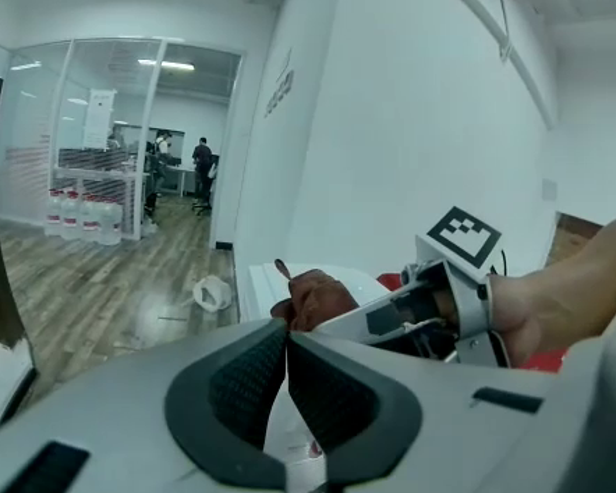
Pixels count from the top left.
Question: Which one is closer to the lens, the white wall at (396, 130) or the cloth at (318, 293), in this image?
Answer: the cloth

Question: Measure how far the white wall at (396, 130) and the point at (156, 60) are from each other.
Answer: 263.3 cm

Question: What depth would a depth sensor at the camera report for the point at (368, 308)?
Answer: 16.1 cm

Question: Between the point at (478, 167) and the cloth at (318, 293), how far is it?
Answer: 111.8 cm

